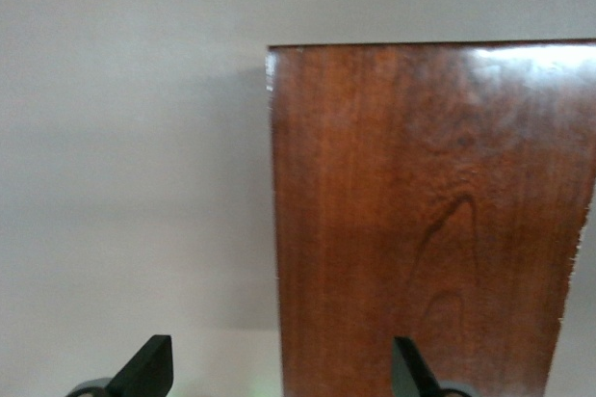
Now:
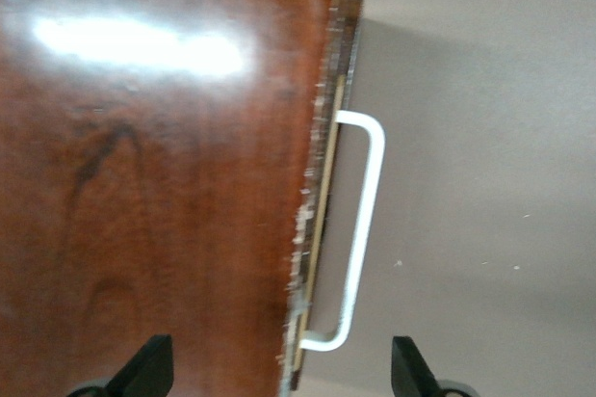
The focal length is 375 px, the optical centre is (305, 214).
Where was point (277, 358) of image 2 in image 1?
[558, 319]
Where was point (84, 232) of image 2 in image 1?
[428, 265]
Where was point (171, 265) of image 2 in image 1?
[491, 275]
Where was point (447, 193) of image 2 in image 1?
hidden
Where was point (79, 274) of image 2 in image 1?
[422, 292]
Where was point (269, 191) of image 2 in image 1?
[562, 221]
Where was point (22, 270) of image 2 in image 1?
[378, 296]
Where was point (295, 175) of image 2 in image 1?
[580, 209]
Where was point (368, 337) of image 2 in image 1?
hidden
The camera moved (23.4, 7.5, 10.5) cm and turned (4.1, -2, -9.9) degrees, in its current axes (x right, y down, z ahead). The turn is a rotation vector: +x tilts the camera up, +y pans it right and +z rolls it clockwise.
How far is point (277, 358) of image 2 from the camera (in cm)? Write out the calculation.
Match in image 1: (558, 319)
Lens distortion: small
With the camera's turn undone = (558, 319) rotated by (-4.1, 2, 9.9) degrees = (559, 397)
Shift in x = 559 - 277 = 282 px
Pixels from centre = 559 - 305 = 254 px
Depth = (focal length * move right - pixels from centre * move ahead) / shift = (375 * 23.4 - 254 * 10.5) / 282 = (8775 - 2667) / 282 = 6108 / 282 = 21.7 cm
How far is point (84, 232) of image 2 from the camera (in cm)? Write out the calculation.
Match in image 1: (428, 265)
Lens distortion: small
With the camera's turn undone = (428, 265) rotated by (-4.1, 2, 9.9) degrees = (431, 316)
Shift in x = 431 - 84 = 347 px
Pixels from centre = 431 - 305 = 126 px
Depth = (focal length * move right - pixels from centre * move ahead) / shift = (375 * 23.4 - 126 * 10.5) / 347 = (8775 - 1323) / 347 = 7452 / 347 = 21.5 cm
